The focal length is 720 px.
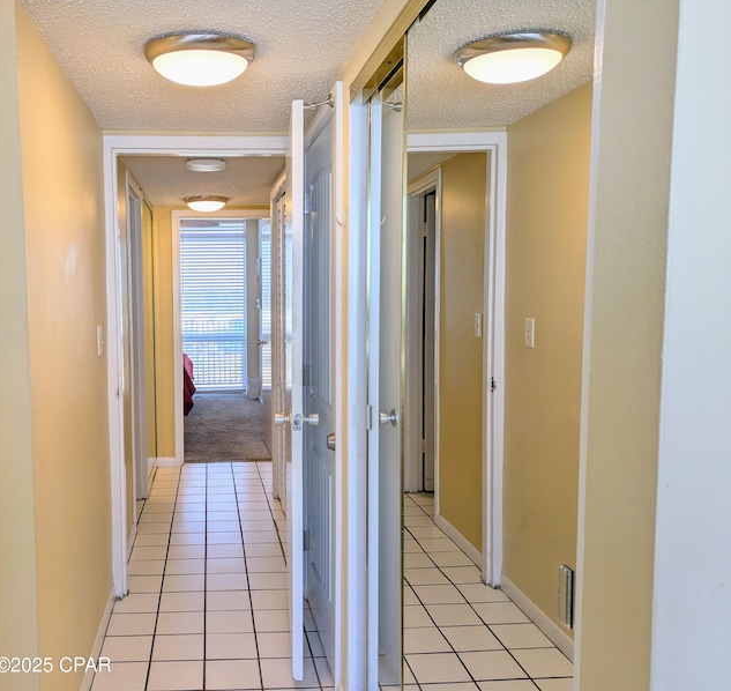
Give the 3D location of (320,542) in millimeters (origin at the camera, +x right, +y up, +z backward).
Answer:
(-170, -745, -2703)

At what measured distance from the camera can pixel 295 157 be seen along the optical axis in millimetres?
2204

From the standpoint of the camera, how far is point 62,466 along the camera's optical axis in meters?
2.05

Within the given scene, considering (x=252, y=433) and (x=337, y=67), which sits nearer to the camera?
(x=337, y=67)

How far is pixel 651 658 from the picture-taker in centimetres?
71

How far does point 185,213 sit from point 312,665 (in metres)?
4.07

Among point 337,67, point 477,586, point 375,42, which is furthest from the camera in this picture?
point 337,67

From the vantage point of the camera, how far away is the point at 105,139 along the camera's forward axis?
3.04 meters

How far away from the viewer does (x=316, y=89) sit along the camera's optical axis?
243 cm

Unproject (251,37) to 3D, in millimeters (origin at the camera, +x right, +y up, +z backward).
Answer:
(-303, 816, -1899)

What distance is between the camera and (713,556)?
0.71 meters

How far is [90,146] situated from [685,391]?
8.46ft

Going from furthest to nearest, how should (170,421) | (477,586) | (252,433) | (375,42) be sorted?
(252,433) > (170,421) > (375,42) > (477,586)

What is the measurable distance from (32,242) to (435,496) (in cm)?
114

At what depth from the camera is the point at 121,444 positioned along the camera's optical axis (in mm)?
3143

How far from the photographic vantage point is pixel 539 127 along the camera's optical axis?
3.68 ft

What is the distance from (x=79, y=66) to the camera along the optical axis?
213 centimetres

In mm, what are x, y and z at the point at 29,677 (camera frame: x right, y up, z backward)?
(-792, -783, -1683)

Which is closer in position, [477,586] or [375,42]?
[477,586]

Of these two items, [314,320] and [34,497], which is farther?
[314,320]

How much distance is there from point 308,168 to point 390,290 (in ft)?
3.49

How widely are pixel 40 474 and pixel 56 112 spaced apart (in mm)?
1033

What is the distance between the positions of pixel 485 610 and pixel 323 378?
1250 millimetres
